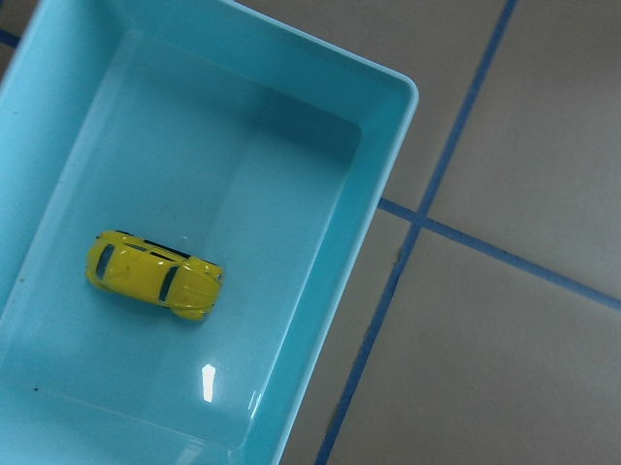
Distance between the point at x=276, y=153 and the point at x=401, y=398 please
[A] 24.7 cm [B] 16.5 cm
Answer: A
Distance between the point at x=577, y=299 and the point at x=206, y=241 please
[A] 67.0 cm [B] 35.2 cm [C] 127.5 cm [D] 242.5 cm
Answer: B
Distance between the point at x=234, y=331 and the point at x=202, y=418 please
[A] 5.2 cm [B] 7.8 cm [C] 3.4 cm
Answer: B
